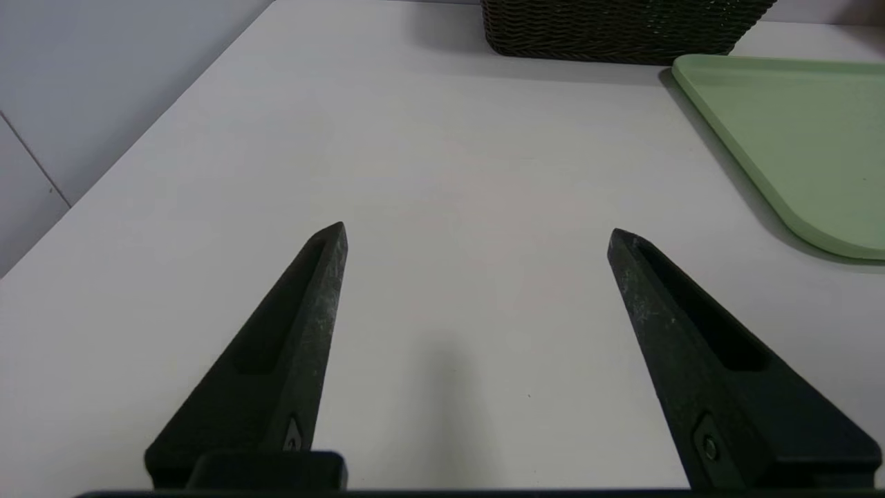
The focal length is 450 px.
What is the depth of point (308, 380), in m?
0.086
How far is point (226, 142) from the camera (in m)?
0.317
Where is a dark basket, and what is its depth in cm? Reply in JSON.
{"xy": [640, 32], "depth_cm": 40.8}
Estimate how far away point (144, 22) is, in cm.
33.6
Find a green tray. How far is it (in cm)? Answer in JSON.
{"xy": [794, 111], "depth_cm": 37.3}
